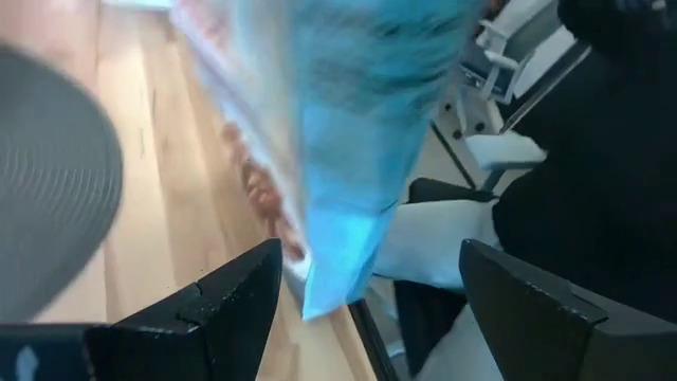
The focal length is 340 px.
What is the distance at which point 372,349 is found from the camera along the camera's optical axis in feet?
0.995

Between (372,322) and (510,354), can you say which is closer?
(510,354)

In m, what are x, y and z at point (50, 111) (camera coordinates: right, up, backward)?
(-0.271, 0.077, -0.315)

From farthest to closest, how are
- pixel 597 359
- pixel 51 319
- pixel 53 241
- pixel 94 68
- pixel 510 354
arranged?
pixel 94 68 → pixel 53 241 → pixel 51 319 → pixel 510 354 → pixel 597 359

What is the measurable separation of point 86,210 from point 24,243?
0.044 meters

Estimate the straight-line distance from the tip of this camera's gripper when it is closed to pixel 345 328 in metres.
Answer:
0.222

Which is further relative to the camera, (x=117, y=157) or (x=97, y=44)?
(x=97, y=44)

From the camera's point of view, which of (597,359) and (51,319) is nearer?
(597,359)

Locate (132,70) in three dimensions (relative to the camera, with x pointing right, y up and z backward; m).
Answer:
(-0.244, 0.145, -0.397)

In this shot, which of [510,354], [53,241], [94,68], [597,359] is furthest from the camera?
[94,68]

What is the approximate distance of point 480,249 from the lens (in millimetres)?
97

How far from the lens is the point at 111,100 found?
359mm

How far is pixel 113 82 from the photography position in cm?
37.4

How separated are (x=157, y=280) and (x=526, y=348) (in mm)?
266

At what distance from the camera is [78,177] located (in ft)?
0.946

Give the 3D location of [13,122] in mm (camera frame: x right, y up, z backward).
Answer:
(-284, 62, -293)

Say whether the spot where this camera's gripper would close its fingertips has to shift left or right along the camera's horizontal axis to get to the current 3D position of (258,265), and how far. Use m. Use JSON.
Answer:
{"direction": "left", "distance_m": 0.031}

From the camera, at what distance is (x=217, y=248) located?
30.2cm

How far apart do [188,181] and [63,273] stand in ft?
0.416

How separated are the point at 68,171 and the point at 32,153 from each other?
31 millimetres

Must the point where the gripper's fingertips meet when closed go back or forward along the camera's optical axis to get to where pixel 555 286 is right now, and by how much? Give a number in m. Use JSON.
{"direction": "back", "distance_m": 0.036}

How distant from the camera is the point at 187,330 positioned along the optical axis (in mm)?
55

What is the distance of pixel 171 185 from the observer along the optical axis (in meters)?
0.325

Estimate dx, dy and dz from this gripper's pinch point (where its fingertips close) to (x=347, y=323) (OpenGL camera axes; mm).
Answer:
(-5, -98, -200)

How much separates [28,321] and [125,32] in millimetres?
366

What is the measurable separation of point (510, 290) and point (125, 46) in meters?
0.498

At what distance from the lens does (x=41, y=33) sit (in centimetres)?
37.2
